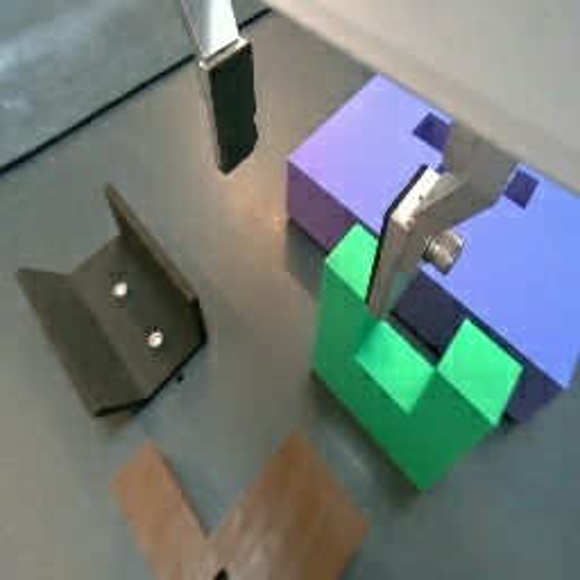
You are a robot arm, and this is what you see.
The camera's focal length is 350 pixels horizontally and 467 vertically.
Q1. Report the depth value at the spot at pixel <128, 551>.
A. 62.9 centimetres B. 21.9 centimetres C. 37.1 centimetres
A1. B.

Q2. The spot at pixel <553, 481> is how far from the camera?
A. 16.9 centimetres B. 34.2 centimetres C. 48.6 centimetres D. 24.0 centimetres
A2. D.

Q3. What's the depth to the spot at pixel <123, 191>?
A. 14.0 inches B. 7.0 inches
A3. A.

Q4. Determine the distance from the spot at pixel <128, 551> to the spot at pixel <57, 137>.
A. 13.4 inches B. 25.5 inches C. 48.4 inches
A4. A.

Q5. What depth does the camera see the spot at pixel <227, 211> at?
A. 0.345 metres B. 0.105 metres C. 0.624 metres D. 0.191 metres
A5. A.

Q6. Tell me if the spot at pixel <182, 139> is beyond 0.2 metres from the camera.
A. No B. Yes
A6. B.

